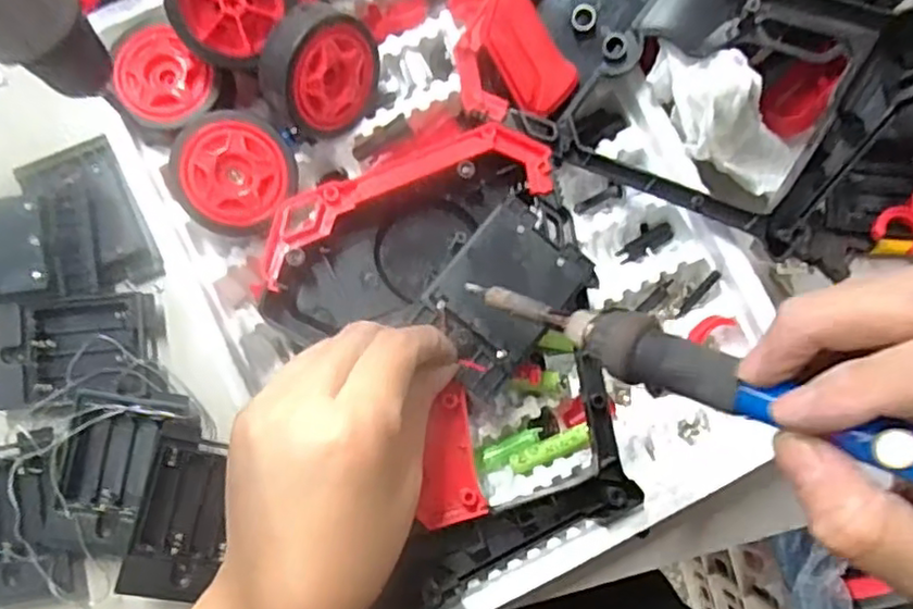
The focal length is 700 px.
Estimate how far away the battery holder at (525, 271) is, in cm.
30.9
